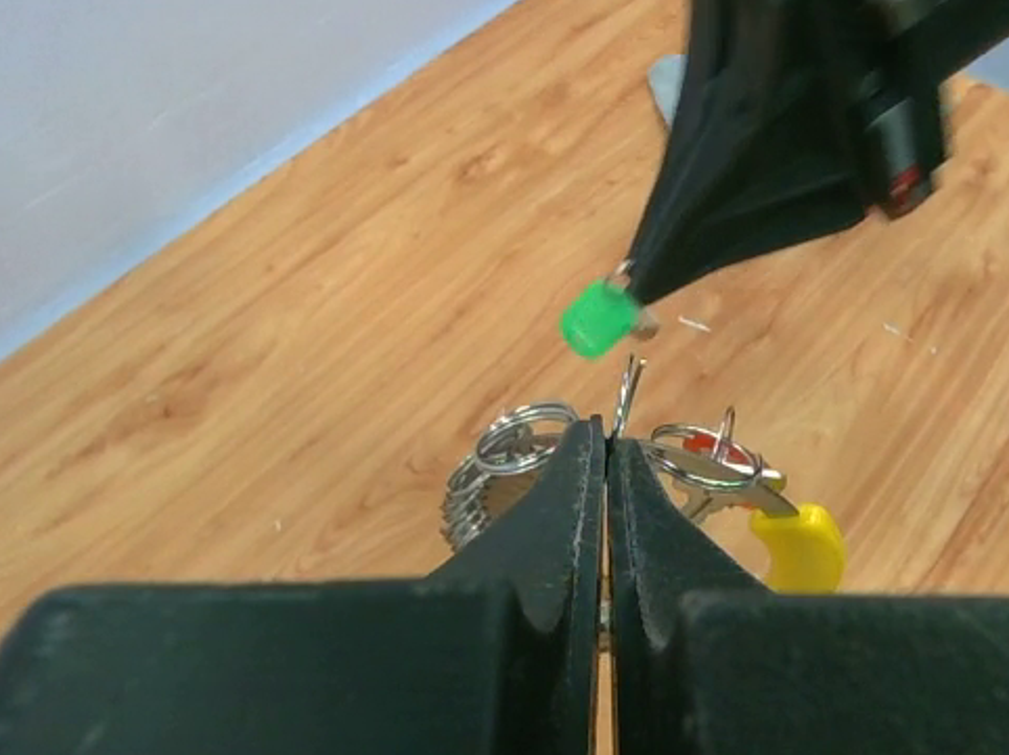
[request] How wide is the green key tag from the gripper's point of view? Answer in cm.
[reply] approximately 2.0 centimetres
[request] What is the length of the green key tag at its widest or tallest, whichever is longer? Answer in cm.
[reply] approximately 2.8 centimetres
